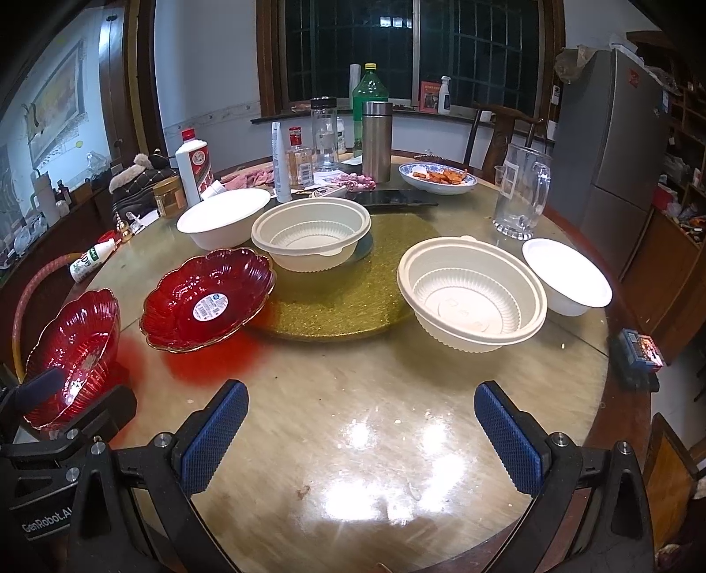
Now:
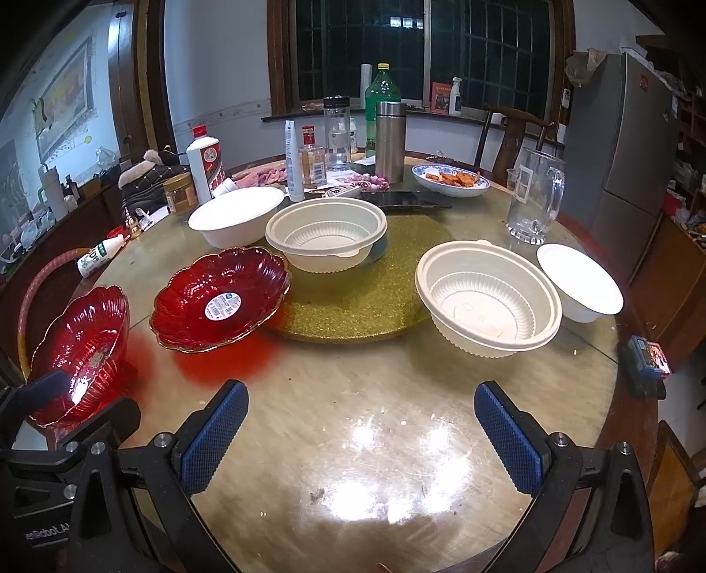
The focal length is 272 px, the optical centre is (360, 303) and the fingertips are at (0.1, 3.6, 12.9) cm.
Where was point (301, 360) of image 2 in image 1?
[286, 358]
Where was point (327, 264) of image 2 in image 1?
[312, 263]
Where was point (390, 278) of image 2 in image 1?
[375, 276]
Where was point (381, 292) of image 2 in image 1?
[366, 289]
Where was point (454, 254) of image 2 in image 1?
[437, 250]
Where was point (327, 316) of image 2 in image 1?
[312, 314]
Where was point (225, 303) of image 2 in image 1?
[213, 304]
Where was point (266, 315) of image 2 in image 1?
[251, 314]
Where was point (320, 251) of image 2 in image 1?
[304, 250]
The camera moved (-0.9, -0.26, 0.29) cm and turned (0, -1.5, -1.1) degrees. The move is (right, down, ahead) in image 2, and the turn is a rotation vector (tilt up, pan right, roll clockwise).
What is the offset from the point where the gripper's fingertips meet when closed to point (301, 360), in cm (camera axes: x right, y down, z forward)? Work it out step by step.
Match in image 1: (286, 358)
Lens distortion: small
With the camera's turn undone = (286, 358) rotated by (0, 1.5, 1.1) degrees = (293, 356)
Disparity in x = 293 - 301 = -8 px, too small to triangulate
Depth by eye ≈ 26.8 cm
Right of the camera ≈ -6.0 cm
Down from the camera ≈ 5.8 cm
From the fingertips = (right, down, depth) - fingertips = (-6.0, 5.8, 26.8) - (0.1, 3.6, 12.9) = (-6.1, 2.2, 13.9) cm
Between the fingers? no
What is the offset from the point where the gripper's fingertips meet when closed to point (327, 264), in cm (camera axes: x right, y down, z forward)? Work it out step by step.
Match in image 1: (312, 263)
Lens distortion: small
With the camera's turn undone = (312, 263) rotated by (0, 1.5, 1.1) degrees = (320, 262)
Disparity in x = 320 - 327 = -7 px, too small to triangulate
Depth by eye ≈ 29.0 cm
Right of the camera = (x - centre x) * depth / focal length = (327 - 360) * 29.0 / 272 = -3.5 cm
Down from the camera = (y - centre y) * depth / focal length = (264 - 303) * 29.0 / 272 = -4.2 cm
From the fingertips = (right, down, depth) - fingertips = (-3.5, -4.2, 29.0) - (0.1, 3.6, 12.9) = (-3.6, -7.8, 16.1) cm
Between the fingers? no
